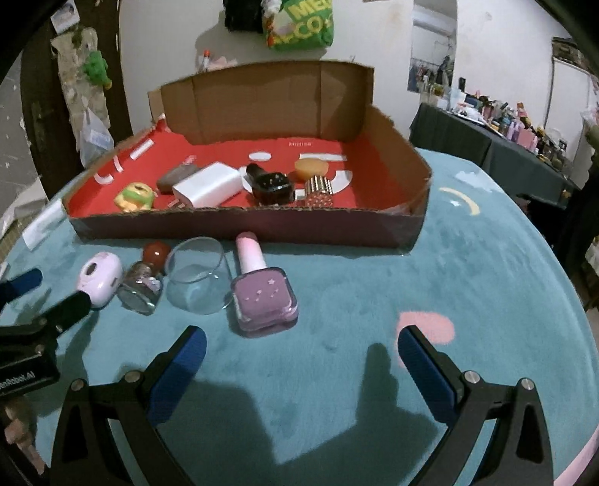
**From the camera, how far is the spot at pixel (455, 236), in centimetres? Return JSON.**
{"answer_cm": 19.1}

**Tell me how far into the scene the spot at pixel (301, 398) sits, measured from the camera. Use centimetres. Return JSON.**
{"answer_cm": 9.8}

**Which object, the spot at pixel (412, 433) or the spot at pixel (357, 310), has more distance to the camera? Return JSON.**
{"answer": "spot at pixel (357, 310)"}

**Length of the straight line joining the spot at pixel (412, 433) and the spot at pixel (301, 398), in centimetres? Return JSON.**
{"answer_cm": 6.3}

**Is the separation between the spot at pixel (342, 62) and the camera under 60 cm? Return JSON.**
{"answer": true}

**If I'm looking through this camera, how far away is the spot at pixel (431, 305), in centimetres? Return JSON.**
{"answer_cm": 13.7}

